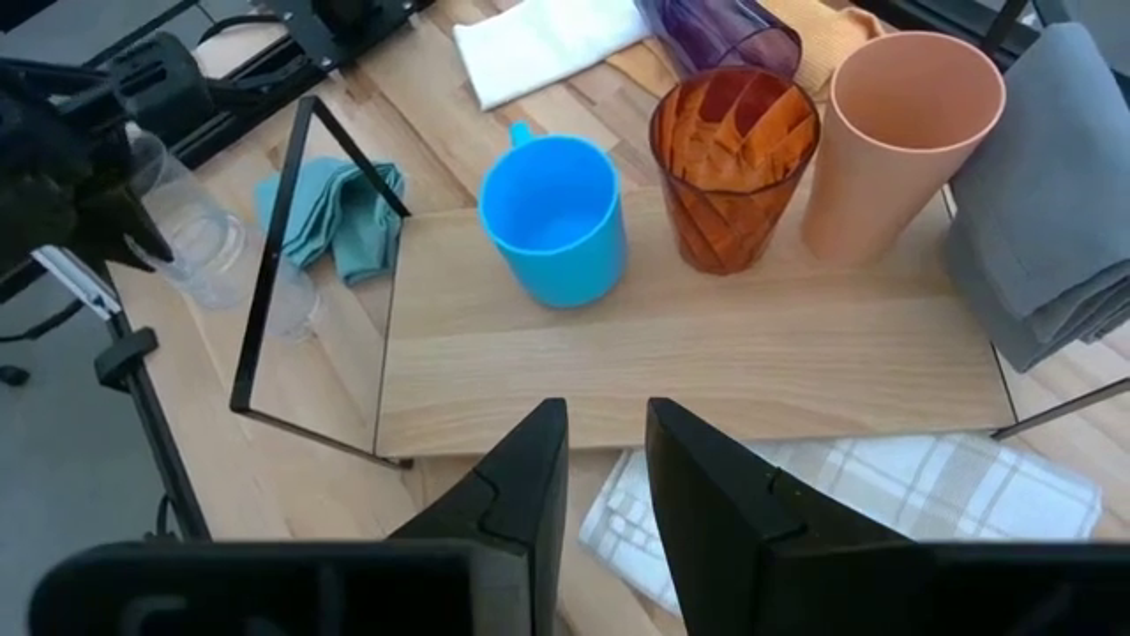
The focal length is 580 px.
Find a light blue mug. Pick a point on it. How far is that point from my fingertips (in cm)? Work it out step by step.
Where the fingertips would meet: pixel (613, 420), depth ≈ 10.9 cm
Light blue mug: pixel (557, 221), depth ≈ 42.8 cm
Ahead = object depth - fingertip depth = 42.8 - 10.9 = 31.9 cm
Right of the fingertips ≈ -1.1 cm
Down from the fingertips ≈ -9.3 cm
Straight-line distance = √(ahead² + right² + down²) = √(31.9² + (-1.1)² + (-9.3)²) = 33.2 cm
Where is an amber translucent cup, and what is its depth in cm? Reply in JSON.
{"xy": [733, 159], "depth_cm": 36.6}
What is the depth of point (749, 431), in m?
0.36
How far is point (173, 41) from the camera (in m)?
0.27
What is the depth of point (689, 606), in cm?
8.7
